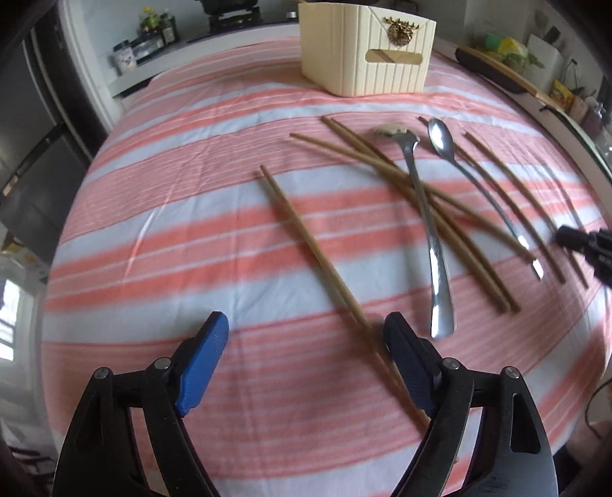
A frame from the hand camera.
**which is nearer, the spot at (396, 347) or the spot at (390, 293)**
spot at (396, 347)

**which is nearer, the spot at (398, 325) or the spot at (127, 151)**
spot at (398, 325)

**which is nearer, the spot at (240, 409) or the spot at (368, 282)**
spot at (240, 409)

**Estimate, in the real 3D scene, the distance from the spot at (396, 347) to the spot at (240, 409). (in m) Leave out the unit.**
0.081

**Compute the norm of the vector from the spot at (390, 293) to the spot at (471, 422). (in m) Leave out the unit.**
0.095

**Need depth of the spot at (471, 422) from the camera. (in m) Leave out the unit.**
0.081

